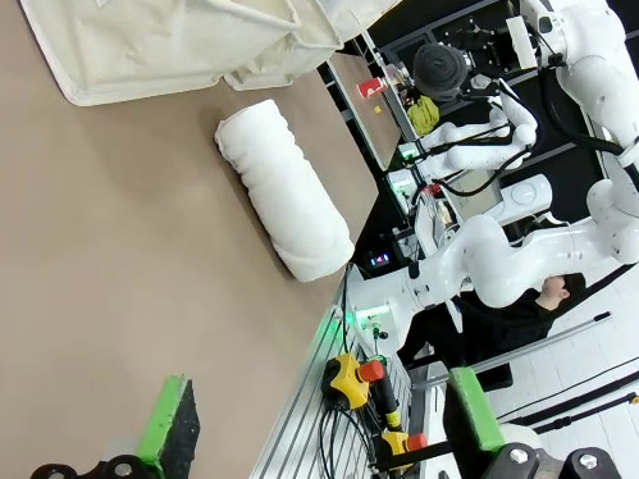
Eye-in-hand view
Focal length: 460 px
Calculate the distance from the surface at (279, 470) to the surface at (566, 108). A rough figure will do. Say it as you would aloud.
fifteen feet
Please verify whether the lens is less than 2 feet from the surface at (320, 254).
yes
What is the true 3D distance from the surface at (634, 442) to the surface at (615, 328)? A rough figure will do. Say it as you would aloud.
three feet
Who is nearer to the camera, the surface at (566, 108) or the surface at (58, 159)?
the surface at (58, 159)
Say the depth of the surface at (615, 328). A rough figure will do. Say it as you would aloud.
nine feet
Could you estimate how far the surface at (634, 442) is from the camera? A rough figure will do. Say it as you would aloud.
seven feet
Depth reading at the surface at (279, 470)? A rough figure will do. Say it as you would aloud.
two feet
